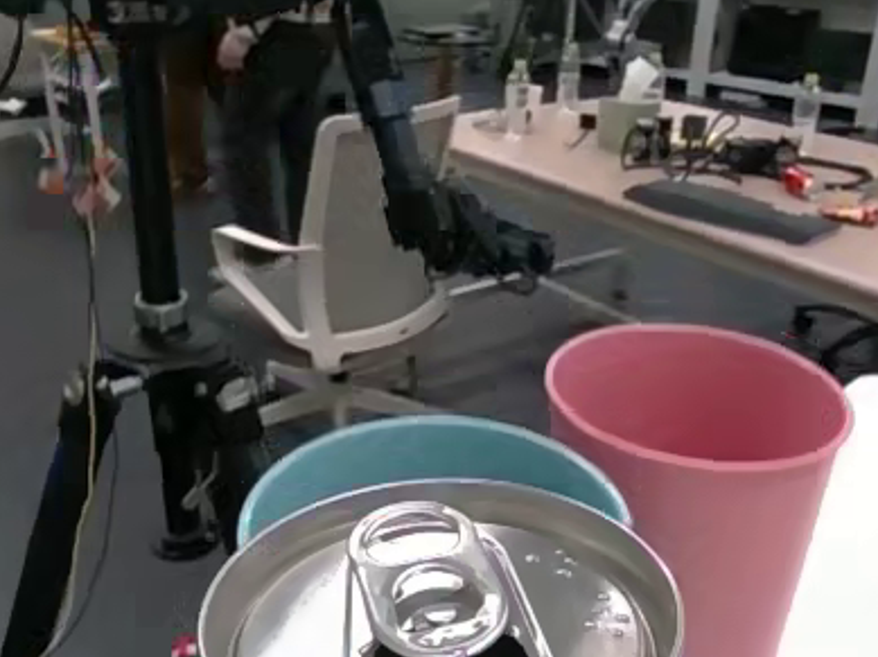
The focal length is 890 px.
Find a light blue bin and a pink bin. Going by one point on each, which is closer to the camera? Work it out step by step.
Light blue bin: pixel (414, 448), depth ≈ 44.3 cm
Pink bin: pixel (680, 403), depth ≈ 56.6 cm
Depths: 44.3 < 56.6
Closer: light blue bin
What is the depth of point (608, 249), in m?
3.48
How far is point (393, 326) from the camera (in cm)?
210.7
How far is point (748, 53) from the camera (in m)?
7.18
